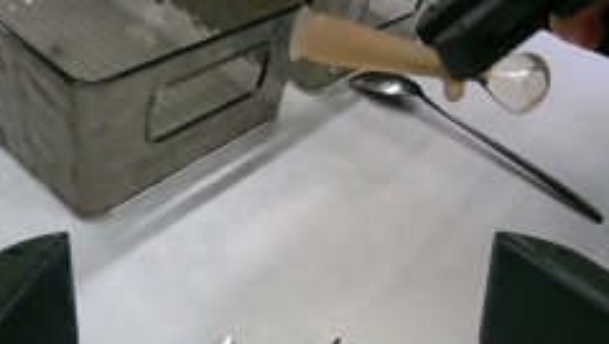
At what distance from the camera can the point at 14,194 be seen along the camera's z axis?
25.0 centimetres

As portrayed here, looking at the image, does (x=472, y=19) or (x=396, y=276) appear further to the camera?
(x=396, y=276)

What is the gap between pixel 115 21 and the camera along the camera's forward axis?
38.7 centimetres

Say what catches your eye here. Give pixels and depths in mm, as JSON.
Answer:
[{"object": "slim metal spoon", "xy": [487, 141], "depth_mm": 382}]

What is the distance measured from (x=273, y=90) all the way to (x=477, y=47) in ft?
0.42

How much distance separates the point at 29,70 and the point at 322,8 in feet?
0.60

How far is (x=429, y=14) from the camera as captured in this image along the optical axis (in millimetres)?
245

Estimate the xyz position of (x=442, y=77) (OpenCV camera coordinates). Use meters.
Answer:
(0.056, -0.038, 0.241)

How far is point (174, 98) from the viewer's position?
327 millimetres

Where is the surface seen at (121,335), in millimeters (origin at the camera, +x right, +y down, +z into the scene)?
(-74, 66, 211)

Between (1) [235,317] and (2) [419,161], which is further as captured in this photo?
(2) [419,161]

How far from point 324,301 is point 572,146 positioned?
0.817ft

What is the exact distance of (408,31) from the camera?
449mm

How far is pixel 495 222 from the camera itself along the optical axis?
0.33 m

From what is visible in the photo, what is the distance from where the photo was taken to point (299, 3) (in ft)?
1.02

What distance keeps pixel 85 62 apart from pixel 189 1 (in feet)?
0.26

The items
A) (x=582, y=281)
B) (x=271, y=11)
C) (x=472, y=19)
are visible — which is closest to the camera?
(x=582, y=281)

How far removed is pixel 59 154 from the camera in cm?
23.4
